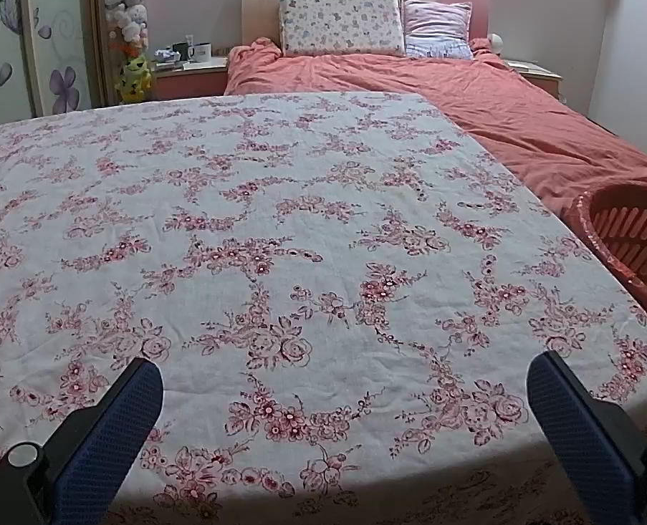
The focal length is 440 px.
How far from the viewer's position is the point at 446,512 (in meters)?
0.189

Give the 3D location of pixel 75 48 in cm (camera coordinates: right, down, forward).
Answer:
(-133.3, -110.3, 187.7)

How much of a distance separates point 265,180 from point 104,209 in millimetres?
147

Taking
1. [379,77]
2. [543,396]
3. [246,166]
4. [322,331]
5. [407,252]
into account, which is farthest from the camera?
[379,77]

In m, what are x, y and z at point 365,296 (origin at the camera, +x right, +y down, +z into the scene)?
(0.026, 0.021, 0.270)

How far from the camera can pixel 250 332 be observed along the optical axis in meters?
0.243

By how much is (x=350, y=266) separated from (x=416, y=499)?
0.158 metres

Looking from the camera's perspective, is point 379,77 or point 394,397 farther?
point 379,77

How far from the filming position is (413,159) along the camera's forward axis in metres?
0.442

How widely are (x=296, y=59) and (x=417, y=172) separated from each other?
1893mm

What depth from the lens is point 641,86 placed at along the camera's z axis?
2306 mm

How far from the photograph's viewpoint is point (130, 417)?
0.095 metres

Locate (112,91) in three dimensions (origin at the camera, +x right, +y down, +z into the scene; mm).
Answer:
(-1278, -1002, 2300)

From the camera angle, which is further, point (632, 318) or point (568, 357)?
point (632, 318)

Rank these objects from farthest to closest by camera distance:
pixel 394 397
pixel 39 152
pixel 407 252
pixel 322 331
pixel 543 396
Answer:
pixel 39 152 → pixel 407 252 → pixel 322 331 → pixel 394 397 → pixel 543 396

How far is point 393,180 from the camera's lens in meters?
0.400

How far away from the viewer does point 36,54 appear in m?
1.456

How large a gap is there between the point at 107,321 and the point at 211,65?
218.2 cm

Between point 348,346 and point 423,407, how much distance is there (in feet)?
0.179

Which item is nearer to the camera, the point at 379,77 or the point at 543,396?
the point at 543,396

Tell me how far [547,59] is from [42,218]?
3.249 m

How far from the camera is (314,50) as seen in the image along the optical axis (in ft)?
6.915

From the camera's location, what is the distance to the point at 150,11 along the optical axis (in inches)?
83.92
